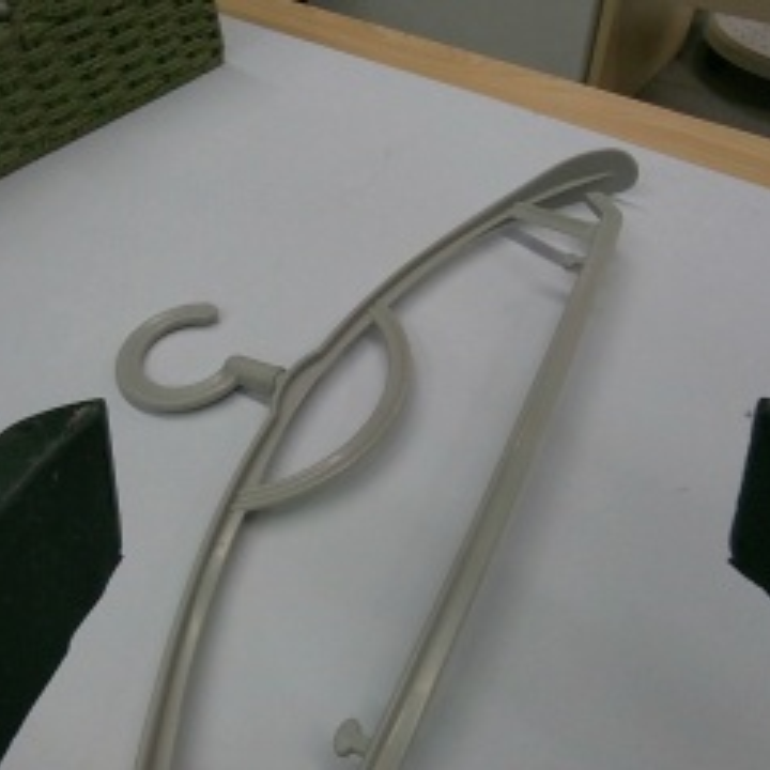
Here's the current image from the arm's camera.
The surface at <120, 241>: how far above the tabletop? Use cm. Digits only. 0.0
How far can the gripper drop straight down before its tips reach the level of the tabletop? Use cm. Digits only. 13.7
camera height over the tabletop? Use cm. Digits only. 22.6
